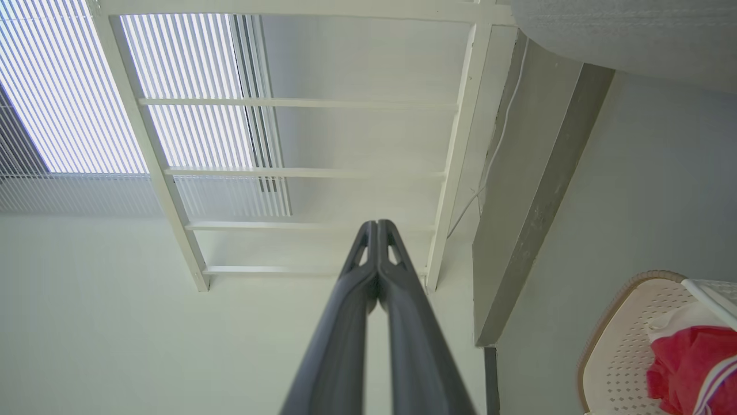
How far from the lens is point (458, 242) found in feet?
3.539

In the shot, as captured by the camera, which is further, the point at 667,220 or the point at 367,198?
the point at 367,198

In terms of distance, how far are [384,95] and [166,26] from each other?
59.8 cm

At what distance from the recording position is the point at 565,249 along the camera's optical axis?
0.663 meters

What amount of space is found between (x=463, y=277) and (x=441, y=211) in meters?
0.347

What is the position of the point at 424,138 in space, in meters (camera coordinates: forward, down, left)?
(0.962, -0.233, -0.191)

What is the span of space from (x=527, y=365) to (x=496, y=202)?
1.606 ft

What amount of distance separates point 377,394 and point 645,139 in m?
1.004

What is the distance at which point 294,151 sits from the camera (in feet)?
3.203

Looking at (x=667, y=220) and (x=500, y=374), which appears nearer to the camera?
(x=667, y=220)

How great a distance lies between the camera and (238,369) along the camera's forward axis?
941mm

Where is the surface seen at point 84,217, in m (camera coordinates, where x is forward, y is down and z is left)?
(1.060, 0.042, 1.118)

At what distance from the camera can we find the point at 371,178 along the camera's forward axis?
31.16 inches

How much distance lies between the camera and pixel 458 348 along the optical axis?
39.29 inches

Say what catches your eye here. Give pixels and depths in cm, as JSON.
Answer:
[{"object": "basket wall", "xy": [625, 339], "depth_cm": 39.9}]

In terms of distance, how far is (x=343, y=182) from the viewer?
1037 mm

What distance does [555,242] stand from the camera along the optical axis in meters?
0.701
